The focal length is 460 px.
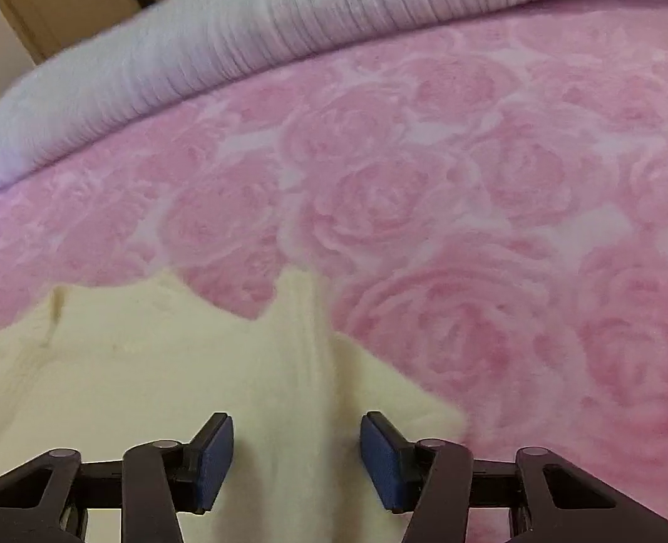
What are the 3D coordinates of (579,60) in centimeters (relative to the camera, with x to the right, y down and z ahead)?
(24.1, -20.6, 36.9)

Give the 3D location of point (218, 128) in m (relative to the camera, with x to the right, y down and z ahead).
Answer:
(-0.131, -0.169, 0.508)

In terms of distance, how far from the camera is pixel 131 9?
160.3 cm

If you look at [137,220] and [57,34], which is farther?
[57,34]

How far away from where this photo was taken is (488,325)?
208 mm

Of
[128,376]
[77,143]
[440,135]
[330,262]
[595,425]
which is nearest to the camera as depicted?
[595,425]

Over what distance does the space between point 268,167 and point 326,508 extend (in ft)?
1.05

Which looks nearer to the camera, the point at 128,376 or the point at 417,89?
the point at 128,376

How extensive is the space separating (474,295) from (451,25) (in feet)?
1.42

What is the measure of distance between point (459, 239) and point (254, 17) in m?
0.47

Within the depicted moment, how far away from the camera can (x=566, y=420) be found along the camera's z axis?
0.16 metres

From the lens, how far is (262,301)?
0.27 m

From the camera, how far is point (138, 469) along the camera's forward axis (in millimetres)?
78

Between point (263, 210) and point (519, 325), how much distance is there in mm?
219

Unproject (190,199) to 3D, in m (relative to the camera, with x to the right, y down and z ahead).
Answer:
(-0.132, -0.068, 0.410)

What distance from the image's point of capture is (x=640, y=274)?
196mm

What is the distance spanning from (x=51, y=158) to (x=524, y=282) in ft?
2.66

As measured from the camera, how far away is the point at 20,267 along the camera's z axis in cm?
46.3

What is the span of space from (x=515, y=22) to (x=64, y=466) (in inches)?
23.14

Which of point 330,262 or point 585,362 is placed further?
point 330,262

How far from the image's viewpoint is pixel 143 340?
0.23 metres

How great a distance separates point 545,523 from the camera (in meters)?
0.06

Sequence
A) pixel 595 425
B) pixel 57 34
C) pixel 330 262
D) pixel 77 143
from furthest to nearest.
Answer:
pixel 57 34 → pixel 77 143 → pixel 330 262 → pixel 595 425
